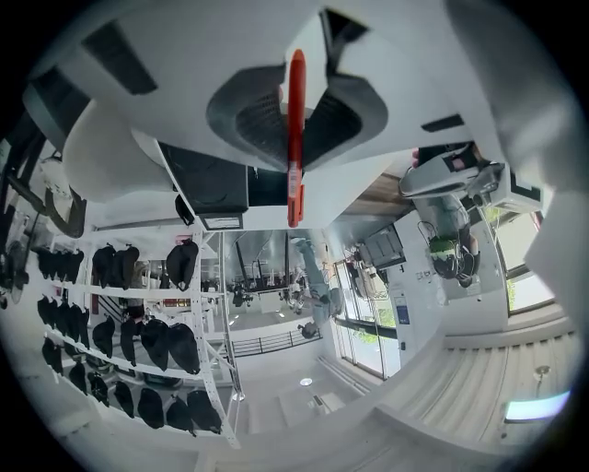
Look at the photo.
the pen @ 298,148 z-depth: 100 mm
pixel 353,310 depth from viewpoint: 4277 mm
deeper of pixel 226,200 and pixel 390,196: Pixel 390,196
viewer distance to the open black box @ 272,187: 378 mm
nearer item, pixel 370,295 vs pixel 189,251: Pixel 189,251
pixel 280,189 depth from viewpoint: 392 mm
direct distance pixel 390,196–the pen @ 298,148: 2097 mm
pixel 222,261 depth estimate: 1164 mm
